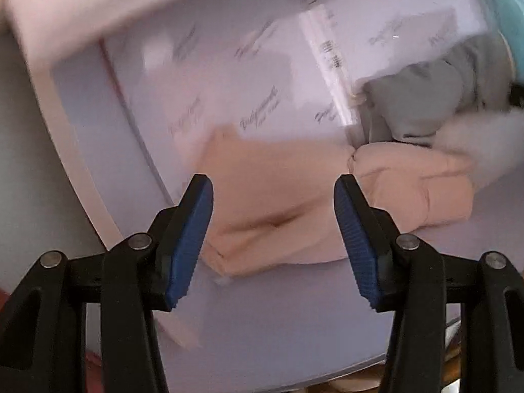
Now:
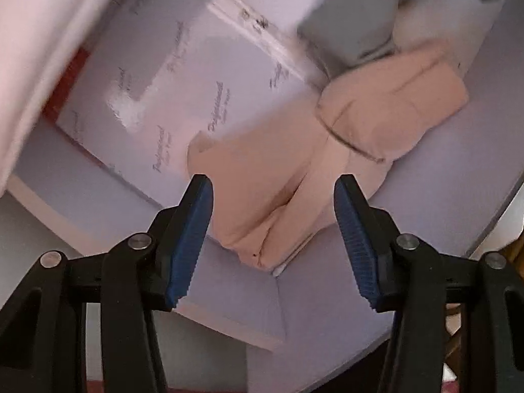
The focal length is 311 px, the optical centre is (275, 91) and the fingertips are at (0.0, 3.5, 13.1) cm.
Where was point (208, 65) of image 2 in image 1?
[272, 69]
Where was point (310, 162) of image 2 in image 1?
[318, 202]
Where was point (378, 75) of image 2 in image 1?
[414, 158]
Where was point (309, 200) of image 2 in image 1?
[299, 235]
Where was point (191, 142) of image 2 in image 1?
[218, 126]
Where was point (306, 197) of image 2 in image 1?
[299, 231]
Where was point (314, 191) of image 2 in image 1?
[308, 230]
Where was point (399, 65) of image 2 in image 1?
[433, 159]
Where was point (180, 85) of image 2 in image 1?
[238, 72]
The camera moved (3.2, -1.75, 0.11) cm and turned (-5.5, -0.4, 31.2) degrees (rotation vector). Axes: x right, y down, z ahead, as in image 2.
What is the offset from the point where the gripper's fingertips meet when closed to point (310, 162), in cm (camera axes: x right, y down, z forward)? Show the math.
In image 1: (318, 202)
Lens distortion: too large to triangulate
Estimated depth ≈ 19.7 cm
Right of the camera = (x - centre x) × depth / focal length = (310 - 275) × 19.7 / 311 = 2.2 cm
Down from the camera = (y - centre y) × depth / focal length = (162 - 91) × 19.7 / 311 = 4.5 cm
From the fingertips = (right, down, depth) - fingertips = (2.2, 4.5, 19.7) - (0.0, 3.5, 13.1) = (2.2, 1.0, 6.6) cm
Between the fingers? no
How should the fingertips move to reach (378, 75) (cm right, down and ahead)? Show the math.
In image 1: (414, 158)
Lens distortion: too large to triangulate
Estimated depth ≈ 18.8 cm
Right of the camera ≈ 6.5 cm
Down from the camera ≈ -1.0 cm
From the fingertips = (right, down, depth) - fingertips = (6.5, -1.0, 18.8) - (0.0, 3.5, 13.1) = (6.5, -4.5, 5.7) cm
Between the fingers? no
